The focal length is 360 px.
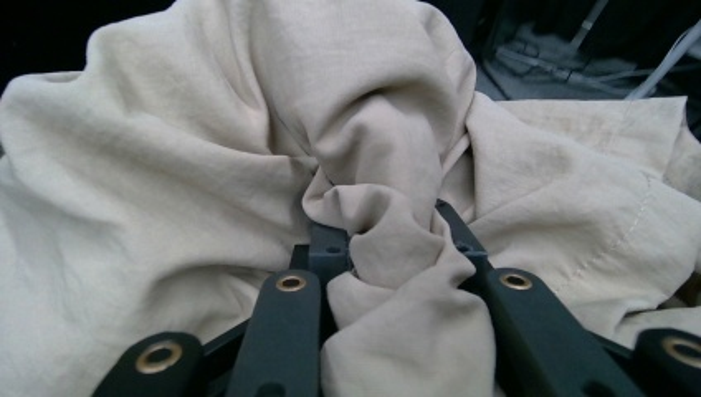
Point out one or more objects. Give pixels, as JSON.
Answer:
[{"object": "beige cloth", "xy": [389, 240]}]

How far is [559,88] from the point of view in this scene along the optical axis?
1.66 m

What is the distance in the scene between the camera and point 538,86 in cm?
164.5

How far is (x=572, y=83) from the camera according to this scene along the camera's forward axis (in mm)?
1689
